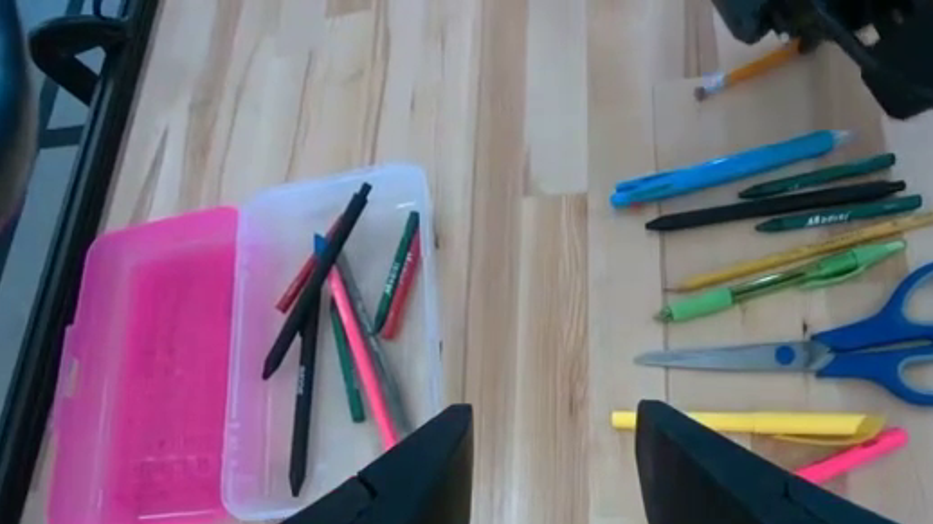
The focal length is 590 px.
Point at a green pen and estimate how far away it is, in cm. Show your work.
Location: (834, 269)
Opposite edges: (659, 320), (901, 249)
Apparent span = sqrt((901 - 659)^2 + (320 - 249)^2) = 252 px
Physical span: about 13.8 cm
Depth = focal length * physical span / apparent span = 590 * 13.8 / 252 = 32.3 cm
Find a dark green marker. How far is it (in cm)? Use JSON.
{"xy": [415, 216], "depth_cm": 39.8}
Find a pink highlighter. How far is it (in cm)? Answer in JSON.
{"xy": [890, 440], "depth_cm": 29.4}
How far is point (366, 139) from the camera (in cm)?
43.9
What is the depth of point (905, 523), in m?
0.287
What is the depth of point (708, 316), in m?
0.340
